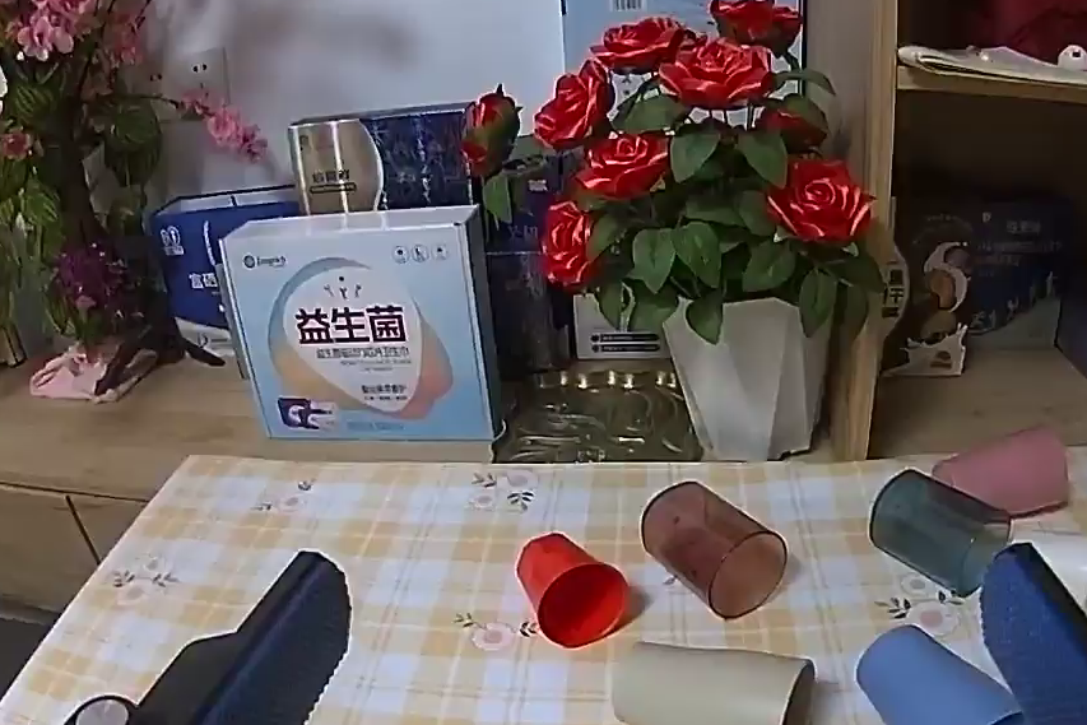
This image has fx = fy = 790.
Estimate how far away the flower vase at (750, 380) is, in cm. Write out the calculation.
Physical span ≈ 13.5 cm
Edges: (681, 387), (824, 373)
Span in pixels = √((824 - 681)² + (387 - 373)²) = 144 px
Distance from the camera = focal length × physical span / span in pixels = 790 × 13.5 / 144 = 74.1 cm
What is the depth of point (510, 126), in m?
0.692
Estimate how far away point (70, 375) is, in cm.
92.3
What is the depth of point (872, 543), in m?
0.608
